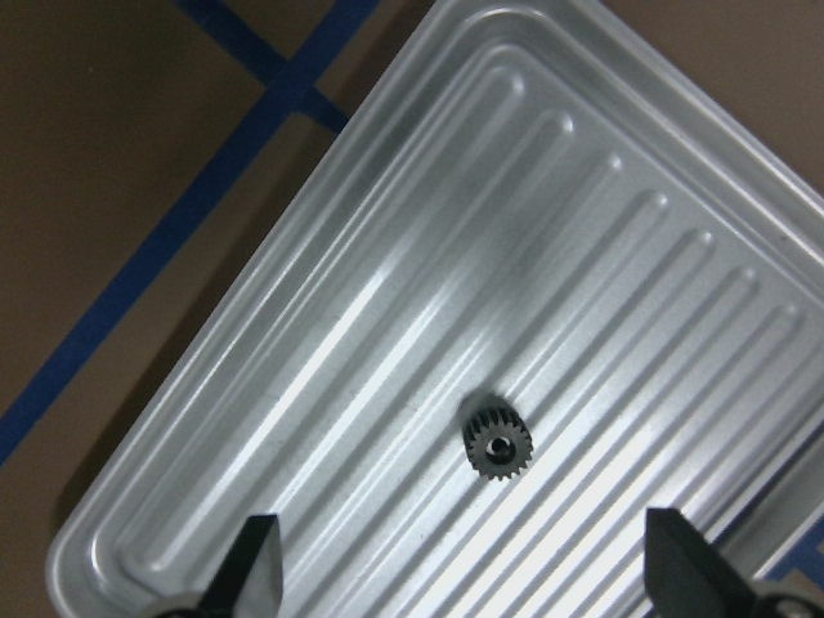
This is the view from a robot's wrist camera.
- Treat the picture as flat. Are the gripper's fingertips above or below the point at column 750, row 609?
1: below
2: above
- 2
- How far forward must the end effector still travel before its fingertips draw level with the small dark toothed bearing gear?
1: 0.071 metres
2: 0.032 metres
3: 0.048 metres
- 2
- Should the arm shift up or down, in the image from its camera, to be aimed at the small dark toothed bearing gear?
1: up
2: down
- 1
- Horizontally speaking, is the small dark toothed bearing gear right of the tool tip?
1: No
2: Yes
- 2
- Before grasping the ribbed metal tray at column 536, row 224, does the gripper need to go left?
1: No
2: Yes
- 1
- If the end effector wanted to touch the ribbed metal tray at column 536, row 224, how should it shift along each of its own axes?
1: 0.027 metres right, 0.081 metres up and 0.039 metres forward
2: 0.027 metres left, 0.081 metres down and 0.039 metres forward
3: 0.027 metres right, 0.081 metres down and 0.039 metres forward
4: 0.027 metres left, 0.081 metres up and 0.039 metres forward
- 1
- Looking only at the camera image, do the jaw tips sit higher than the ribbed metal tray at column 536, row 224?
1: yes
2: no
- 2
